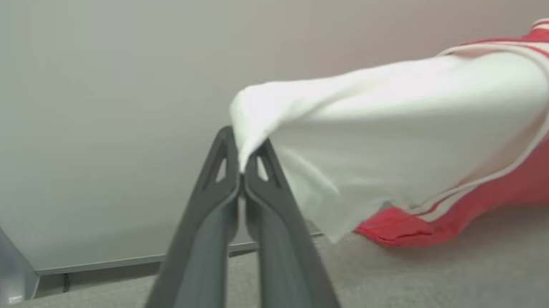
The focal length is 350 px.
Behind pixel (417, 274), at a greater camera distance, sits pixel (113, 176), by 17.3 centimeters.
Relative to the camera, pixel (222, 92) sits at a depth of 35.7 centimeters.
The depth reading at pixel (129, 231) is 48.1 centimeters.
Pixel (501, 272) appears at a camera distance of 23.7 centimeters.
